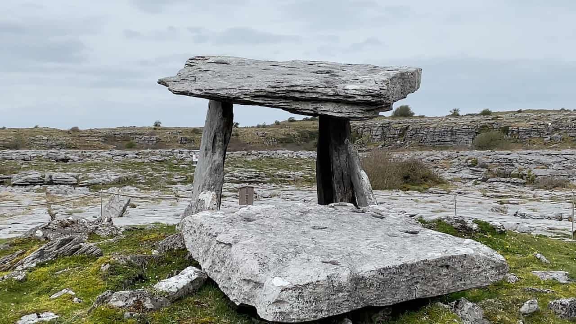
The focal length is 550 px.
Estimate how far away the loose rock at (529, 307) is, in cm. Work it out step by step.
Endpoints: (519, 309), (538, 304)
Physical span ≈ 23.8 cm
Apparent span = √((538 - 519)² + (309 - 304)²) = 20 px
Depth = focal length × physical span / apparent span = 550 × 23.8 / 20 = 654.5 cm
